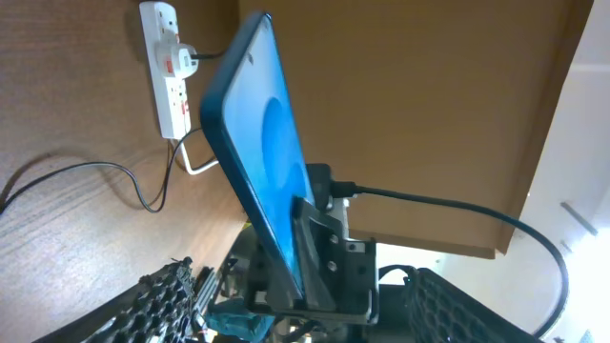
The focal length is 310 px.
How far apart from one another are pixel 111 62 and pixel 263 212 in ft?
1.292

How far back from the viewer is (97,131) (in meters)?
0.388

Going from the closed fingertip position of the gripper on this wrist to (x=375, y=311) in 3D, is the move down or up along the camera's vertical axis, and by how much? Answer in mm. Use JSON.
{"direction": "down", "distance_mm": 63}

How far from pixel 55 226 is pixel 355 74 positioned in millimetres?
685

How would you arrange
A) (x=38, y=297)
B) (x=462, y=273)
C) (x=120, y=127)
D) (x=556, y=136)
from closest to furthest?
(x=38, y=297) → (x=120, y=127) → (x=556, y=136) → (x=462, y=273)

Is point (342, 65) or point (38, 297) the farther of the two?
point (342, 65)

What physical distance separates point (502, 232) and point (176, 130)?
927mm

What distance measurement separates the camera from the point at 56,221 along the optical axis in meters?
0.341

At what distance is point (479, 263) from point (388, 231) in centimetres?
252.8

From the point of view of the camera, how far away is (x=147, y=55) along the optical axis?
1.534 ft

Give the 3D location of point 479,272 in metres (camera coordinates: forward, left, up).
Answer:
(2.994, -1.698, -0.971)

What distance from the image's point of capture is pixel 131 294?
0.068 metres

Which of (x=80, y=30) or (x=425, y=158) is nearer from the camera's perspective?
(x=80, y=30)

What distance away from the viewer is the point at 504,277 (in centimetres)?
296.7

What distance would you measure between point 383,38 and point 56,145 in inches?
27.14

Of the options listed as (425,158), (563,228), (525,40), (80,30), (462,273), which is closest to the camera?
(80,30)

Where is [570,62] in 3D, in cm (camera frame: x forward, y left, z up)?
(67.9, -58.7, 24.4)

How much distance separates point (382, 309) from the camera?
0.275m

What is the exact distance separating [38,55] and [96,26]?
0.090 m

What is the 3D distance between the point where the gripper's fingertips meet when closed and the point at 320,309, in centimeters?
12.6

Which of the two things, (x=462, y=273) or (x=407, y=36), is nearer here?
(x=407, y=36)

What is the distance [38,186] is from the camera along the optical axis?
317 millimetres

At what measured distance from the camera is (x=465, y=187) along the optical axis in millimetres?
867

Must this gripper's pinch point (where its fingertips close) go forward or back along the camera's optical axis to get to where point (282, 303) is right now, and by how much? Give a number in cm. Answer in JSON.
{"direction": "forward", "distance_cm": 11.4}

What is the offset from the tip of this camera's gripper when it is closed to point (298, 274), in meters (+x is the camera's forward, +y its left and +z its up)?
(0.093, 0.003, -0.029)

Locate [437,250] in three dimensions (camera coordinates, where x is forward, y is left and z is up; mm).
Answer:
(986, -420, -249)

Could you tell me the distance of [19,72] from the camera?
29.3 cm
